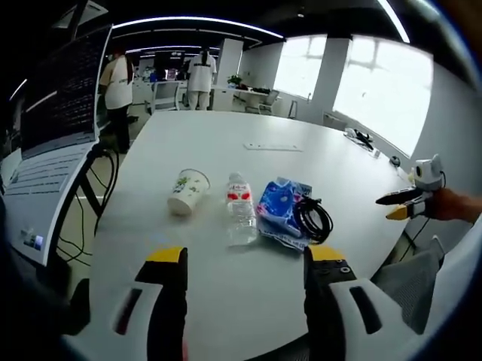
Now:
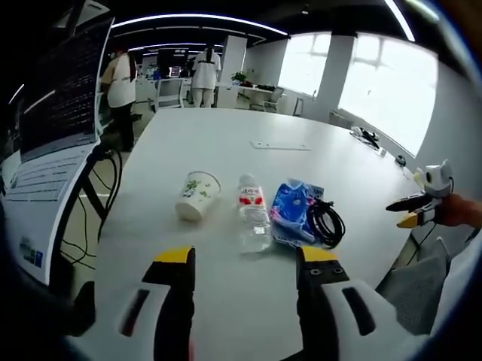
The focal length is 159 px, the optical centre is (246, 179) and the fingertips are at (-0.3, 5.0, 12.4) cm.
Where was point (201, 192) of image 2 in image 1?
[191, 187]
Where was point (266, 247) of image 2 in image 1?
[252, 240]
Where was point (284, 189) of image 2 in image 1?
[272, 186]
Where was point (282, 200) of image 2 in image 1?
[270, 197]
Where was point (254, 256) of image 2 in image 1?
[241, 248]
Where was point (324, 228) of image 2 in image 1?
[311, 224]
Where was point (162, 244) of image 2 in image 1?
[154, 237]
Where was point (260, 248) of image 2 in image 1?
[246, 241]
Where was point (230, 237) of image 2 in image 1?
[218, 231]
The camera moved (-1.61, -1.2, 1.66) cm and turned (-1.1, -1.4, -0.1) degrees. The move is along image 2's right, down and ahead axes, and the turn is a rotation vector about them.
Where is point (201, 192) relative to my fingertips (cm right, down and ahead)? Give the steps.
In image 1: (191, 187)
Lens distortion: small
With the camera's turn undone = (191, 187) rotated by (1.1, 1.4, 0.1) degrees = (195, 184)
Shift in y = 184 - 192 = -8 px, too small to triangulate
Estimated depth ≈ 26.8 cm
Right of the camera = (x - centre x) · depth / focal length = (201 - 246) · 26.8 / 159 = -7.6 cm
Down from the camera = (y - centre y) · depth / focal length = (192 - 179) · 26.8 / 159 = 2.2 cm
Offset = (right, down, depth) - fingertips = (-7.6, 2.2, 26.8) - (-0.3, 5.0, 12.4) = (-7.3, -2.8, 14.4) cm
Would closing now pinch that exact spot? no
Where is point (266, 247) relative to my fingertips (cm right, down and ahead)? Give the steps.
In image 1: (252, 240)
Lens distortion: too large to triangulate
Estimated depth ≈ 24.7 cm
Right of the camera ≈ 3.3 cm
Down from the camera ≈ 11.3 cm
Offset = (right, down, depth) - fingertips = (3.3, 11.3, 24.7) - (-0.3, 5.0, 12.4) = (3.6, 6.3, 12.3) cm
Would closing now pinch that exact spot? no
